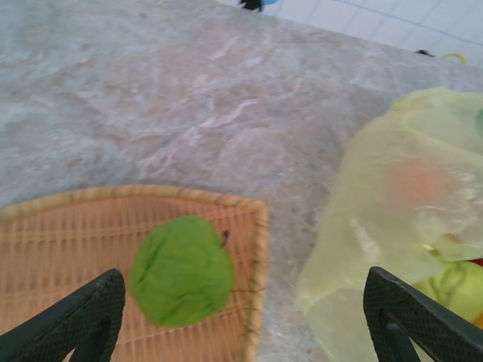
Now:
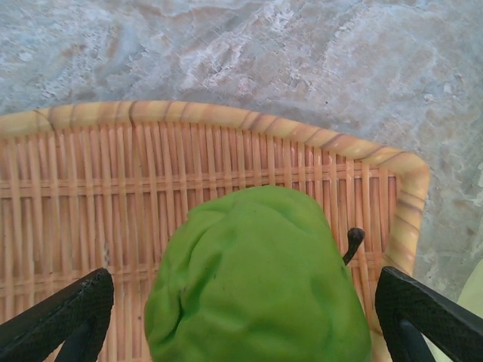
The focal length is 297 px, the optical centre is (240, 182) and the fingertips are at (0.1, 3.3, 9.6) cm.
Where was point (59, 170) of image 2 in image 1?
[73, 224]
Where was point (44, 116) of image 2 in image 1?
[67, 196]
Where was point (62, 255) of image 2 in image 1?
[71, 273]
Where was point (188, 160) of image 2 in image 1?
[145, 215]
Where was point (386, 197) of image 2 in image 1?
[249, 223]
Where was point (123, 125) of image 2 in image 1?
[108, 199]
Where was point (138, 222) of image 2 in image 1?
[116, 252]
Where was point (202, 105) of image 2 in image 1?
[151, 185]
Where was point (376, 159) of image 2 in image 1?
[242, 204]
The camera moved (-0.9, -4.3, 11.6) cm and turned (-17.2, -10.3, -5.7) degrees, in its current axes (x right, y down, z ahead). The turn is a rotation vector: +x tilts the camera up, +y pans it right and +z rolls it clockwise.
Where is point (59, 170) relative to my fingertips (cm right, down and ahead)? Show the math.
In image 1: (73, 224)
Lens distortion: small
With the camera's turn undone = (73, 224) rotated by (17.2, 10.3, 5.7) degrees = (138, 121)
Parallax in x = 138 - 59 = 79 px
Pixels from centre = 138 - 240 = -102 px
Depth = (focal length · move right - pixels from centre · move ahead) / parallax = (297 · (-0.9) - (-102) · 11.6) / 79 = (-267.3 - (-1183.2)) / 79 = 915.9 / 79 = 11.6 cm
Right of the camera = (x - centre x) · depth / focal length = (59 - 240) · 11.6 / 297 = -7.1 cm
Down from the camera = (y - centre y) · depth / focal length = (170 - 182) · 11.6 / 297 = -0.5 cm
Offset = (right, down, depth) - fingertips = (-7.1, -0.5, 11.6) - (0.1, 3.3, 9.6) = (-7.2, -3.8, 2.0) cm
Between the fingers? no
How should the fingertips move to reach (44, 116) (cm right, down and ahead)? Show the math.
In image 1: (67, 196)
Lens distortion: small
With the camera's turn undone = (67, 196) rotated by (17.2, 10.3, 5.7) degrees = (131, 93)
Parallax in x = 131 - 44 = 87 px
Pixels from centre = 131 - 240 = -109 px
Depth = (focal length · move right - pixels from centre · move ahead) / parallax = (297 · (-0.9) - (-109) · 11.6) / 87 = (-267.3 - (-1264.4)) / 87 = 997.1 / 87 = 11.5 cm
Right of the camera = (x - centre x) · depth / focal length = (44 - 240) · 11.5 / 297 = -7.6 cm
Down from the camera = (y - centre y) · depth / focal length = (116 - 182) · 11.5 / 297 = -2.6 cm
Offset = (right, down, depth) - fingertips = (-7.6, -2.6, 11.5) - (0.1, 3.3, 9.6) = (-7.7, -5.9, 1.9) cm
Between the fingers? no
